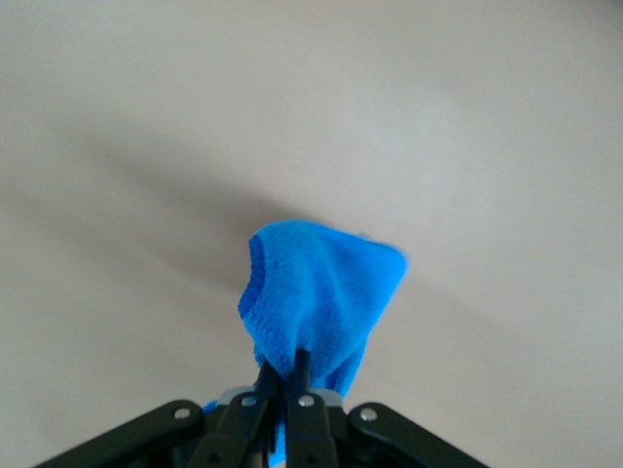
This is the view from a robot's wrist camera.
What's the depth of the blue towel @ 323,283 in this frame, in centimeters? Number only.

16.7

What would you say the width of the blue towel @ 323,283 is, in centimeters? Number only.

5.7

